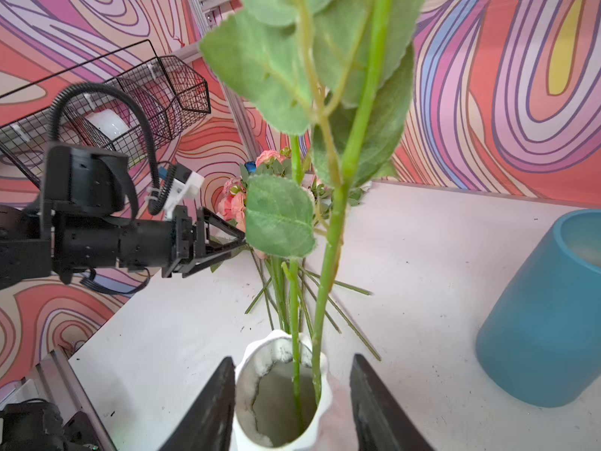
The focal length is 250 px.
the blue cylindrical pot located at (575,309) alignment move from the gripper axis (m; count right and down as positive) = 0.226, 0.058
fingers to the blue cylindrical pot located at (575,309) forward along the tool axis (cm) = 9.1
